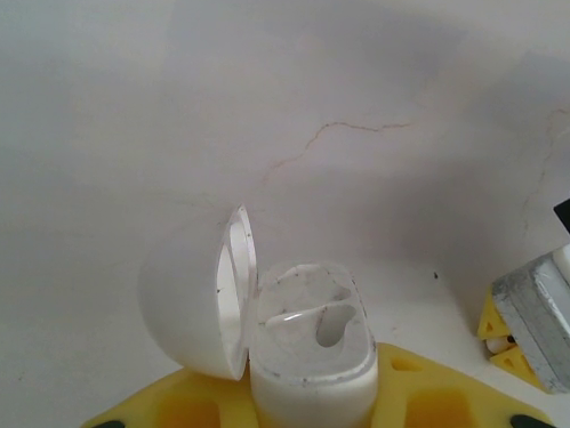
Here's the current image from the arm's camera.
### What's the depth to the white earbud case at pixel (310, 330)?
7.3 cm

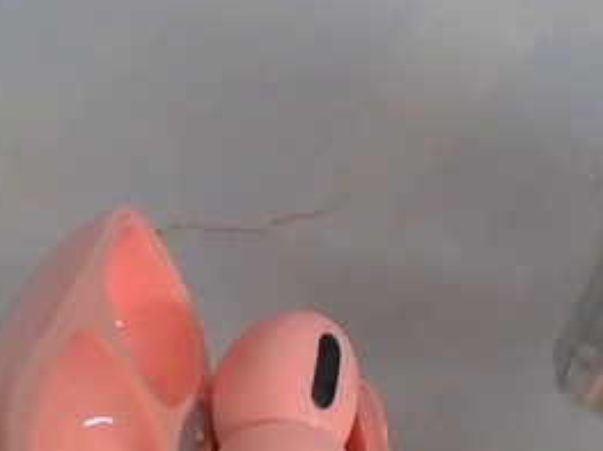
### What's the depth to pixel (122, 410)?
7.6 cm

